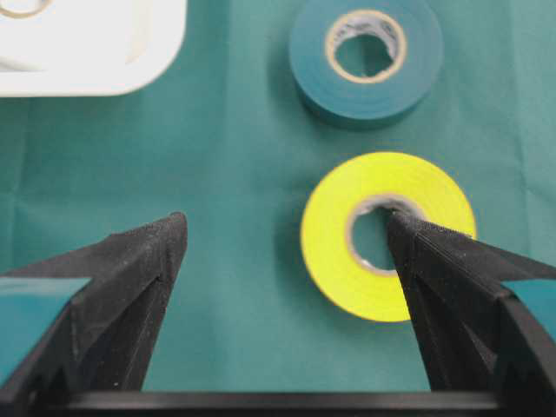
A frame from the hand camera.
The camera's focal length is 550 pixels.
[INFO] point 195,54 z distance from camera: 28.1 centimetres
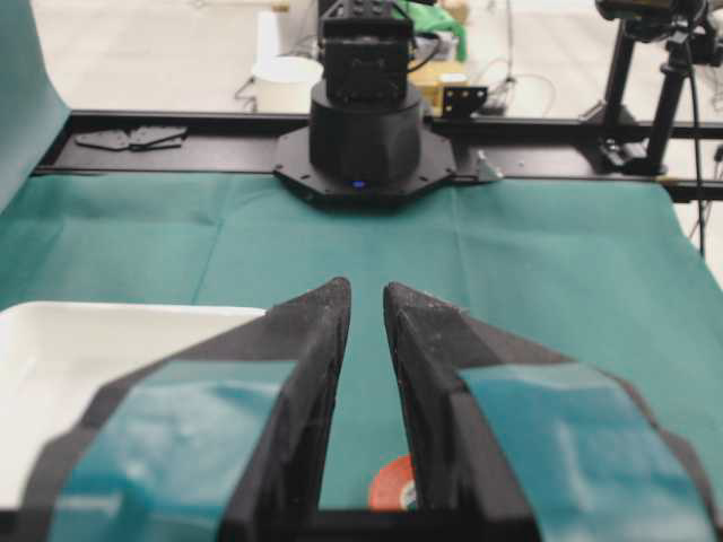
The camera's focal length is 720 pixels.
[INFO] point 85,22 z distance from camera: 405.5 centimetres
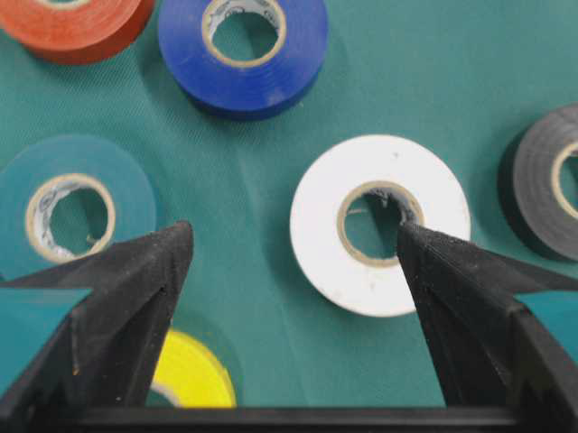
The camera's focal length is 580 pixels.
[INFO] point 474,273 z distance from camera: 11.5 centimetres
